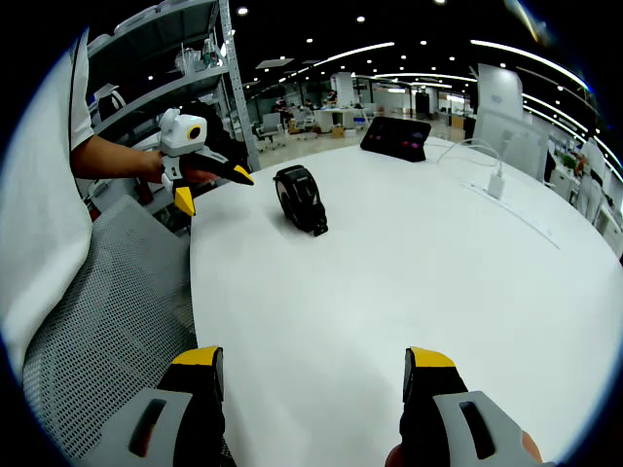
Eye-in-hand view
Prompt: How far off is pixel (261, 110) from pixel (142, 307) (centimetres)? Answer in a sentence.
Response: The 3D distance between pixel (142, 307) and pixel (261, 110) comes to 594.0 centimetres.

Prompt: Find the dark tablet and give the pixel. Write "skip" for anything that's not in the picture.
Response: (394, 134)

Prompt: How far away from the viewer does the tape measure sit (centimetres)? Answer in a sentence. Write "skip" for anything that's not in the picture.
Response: The picture puts the tape measure at a depth of 27.5 centimetres.

